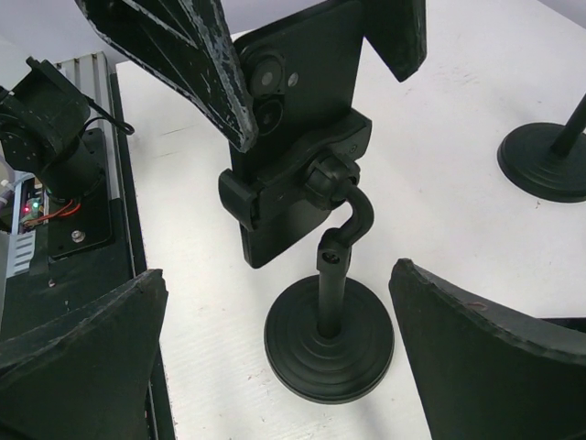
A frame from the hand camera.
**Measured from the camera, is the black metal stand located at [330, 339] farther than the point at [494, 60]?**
no

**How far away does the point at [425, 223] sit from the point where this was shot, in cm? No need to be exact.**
42 centimeters

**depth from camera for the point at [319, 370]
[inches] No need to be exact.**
13 inches

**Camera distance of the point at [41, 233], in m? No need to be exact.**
0.43 meters

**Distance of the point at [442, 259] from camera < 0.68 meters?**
yes

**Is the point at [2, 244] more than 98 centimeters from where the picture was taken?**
no

